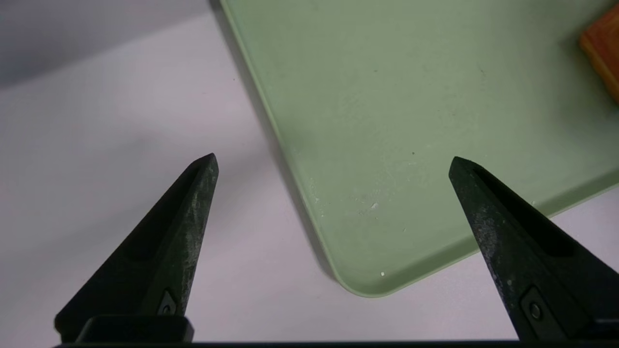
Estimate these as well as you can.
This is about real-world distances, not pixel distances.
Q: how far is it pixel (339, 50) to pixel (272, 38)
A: around 1.8 inches
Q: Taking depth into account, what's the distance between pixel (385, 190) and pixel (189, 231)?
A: around 6.5 inches
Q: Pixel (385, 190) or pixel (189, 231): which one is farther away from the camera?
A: pixel (385, 190)
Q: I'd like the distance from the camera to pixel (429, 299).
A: around 9.6 inches
